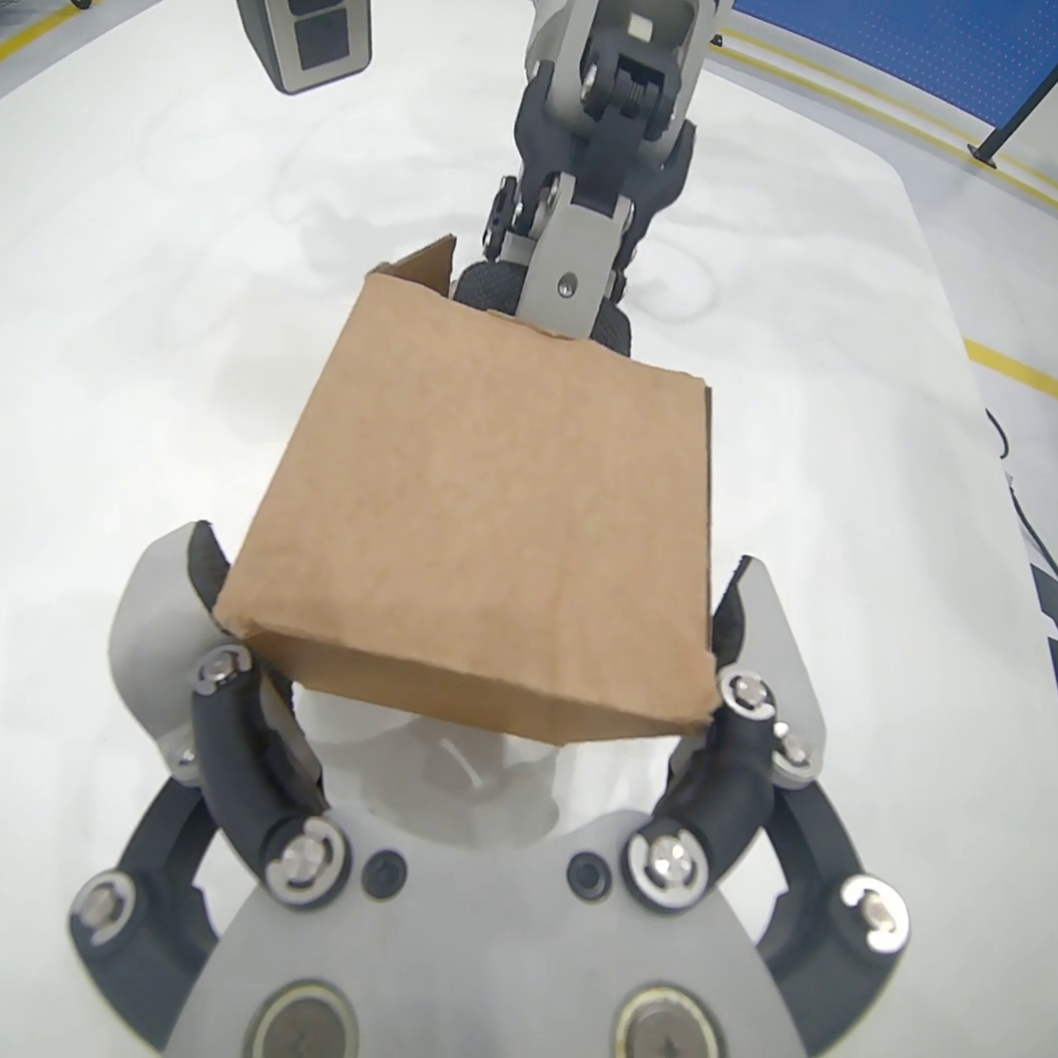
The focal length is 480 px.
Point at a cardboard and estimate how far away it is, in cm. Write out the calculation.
Position in the image: (478, 534)
Edges: (297, 425), (708, 613)
Apparent size = sqrt((708 - 297)**2 + (613 - 425)**2) = 452 px
Real size ~ 8.1 cm
Depth = focal length * real size / apparent size = 480 * 8.1 / 452 = 8.6 cm
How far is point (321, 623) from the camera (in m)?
0.071
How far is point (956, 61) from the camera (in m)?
1.911
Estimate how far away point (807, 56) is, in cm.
212.7
